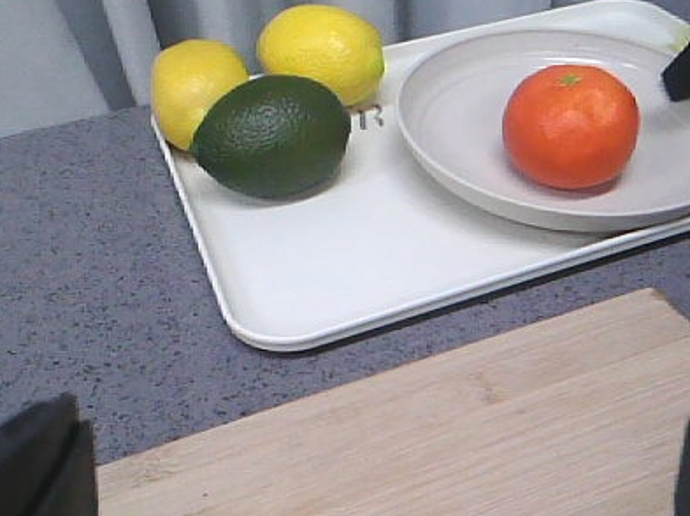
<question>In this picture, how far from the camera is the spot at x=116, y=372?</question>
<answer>Somewhere near 39.2 cm.</answer>
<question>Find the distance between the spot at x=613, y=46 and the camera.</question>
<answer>55.2 cm, roughly.</answer>
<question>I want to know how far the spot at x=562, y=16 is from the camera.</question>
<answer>That's 63.9 cm.</answer>
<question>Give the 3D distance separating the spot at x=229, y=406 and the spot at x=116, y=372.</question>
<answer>Looks like 5.8 cm.</answer>
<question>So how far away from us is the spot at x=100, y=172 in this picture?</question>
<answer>52.5 cm.</answer>
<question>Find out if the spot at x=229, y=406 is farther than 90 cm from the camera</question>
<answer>nope</answer>
